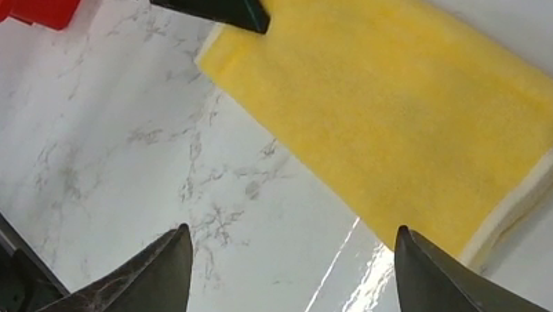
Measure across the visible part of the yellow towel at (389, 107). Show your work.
Actual span ≈ 12.5 cm
Opposite edges: (335, 191), (450, 15)
Apparent span = √((450 − 335)² + (191 − 15)²) = 210 px
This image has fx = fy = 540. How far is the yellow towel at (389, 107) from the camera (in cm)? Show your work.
Depth = focal length × actual span / apparent span = 540 × 12.5 / 210 = 32.1 cm
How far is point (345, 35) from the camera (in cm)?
34.7
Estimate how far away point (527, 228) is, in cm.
29.4
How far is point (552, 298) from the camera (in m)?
0.28
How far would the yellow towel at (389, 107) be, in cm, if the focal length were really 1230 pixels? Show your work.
Depth = focal length × actual span / apparent span = 1230 × 12.5 / 210 = 73.2 cm
